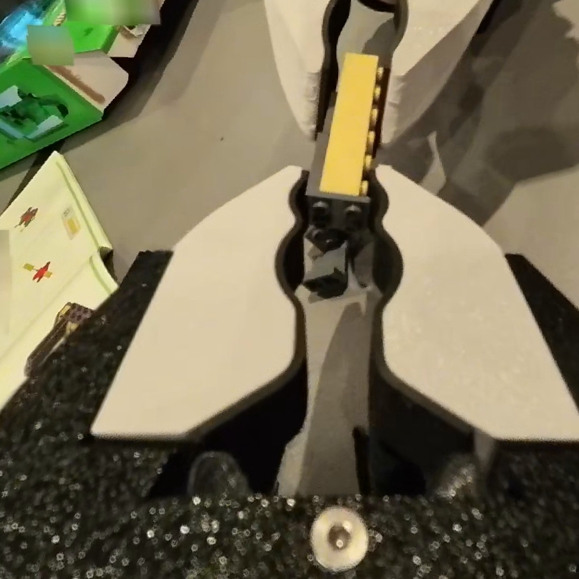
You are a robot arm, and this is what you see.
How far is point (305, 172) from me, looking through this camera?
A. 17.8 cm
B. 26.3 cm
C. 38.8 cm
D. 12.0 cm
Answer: D.
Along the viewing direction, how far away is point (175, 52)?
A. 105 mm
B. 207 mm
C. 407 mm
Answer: C.
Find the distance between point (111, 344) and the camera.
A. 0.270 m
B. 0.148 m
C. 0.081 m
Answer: C.
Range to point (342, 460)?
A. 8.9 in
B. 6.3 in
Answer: B.
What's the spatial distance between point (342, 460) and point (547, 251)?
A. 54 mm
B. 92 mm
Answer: B.
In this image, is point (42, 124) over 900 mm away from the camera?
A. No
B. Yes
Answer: A.
